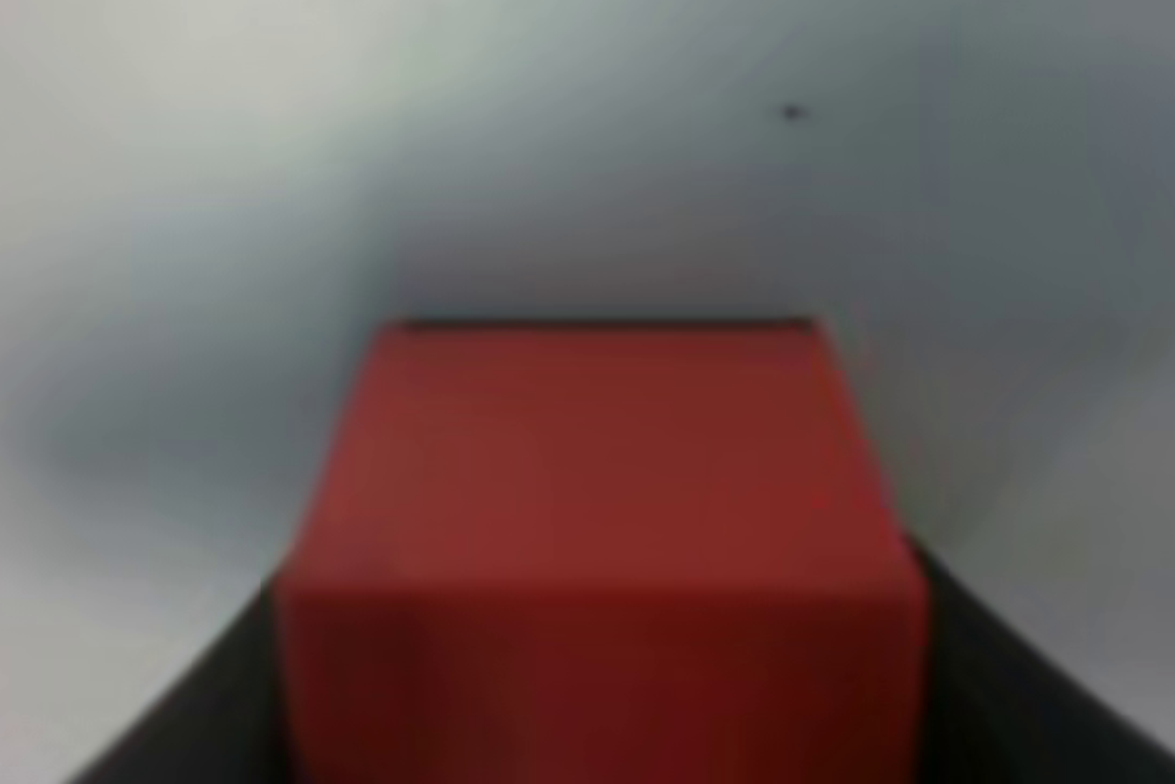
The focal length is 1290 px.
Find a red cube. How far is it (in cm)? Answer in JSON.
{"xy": [601, 528], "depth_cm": 9.9}
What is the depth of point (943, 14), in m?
0.106
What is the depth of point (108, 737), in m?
0.106
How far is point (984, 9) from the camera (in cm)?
10.5
